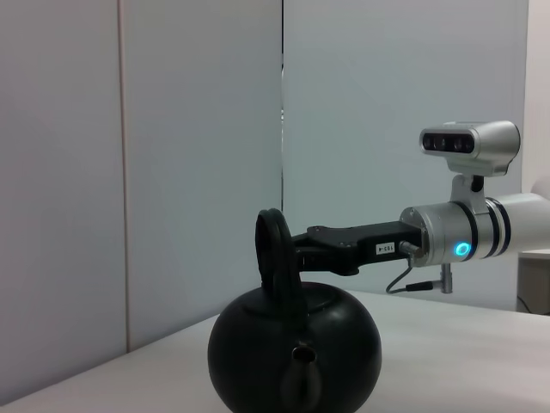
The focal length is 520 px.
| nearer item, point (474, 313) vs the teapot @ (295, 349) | The teapot @ (295, 349). |
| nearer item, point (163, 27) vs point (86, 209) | Point (86, 209). |
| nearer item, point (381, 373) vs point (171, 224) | Point (381, 373). |
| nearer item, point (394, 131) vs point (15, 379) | Point (15, 379). |
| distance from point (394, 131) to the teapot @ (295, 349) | 0.577 m. |
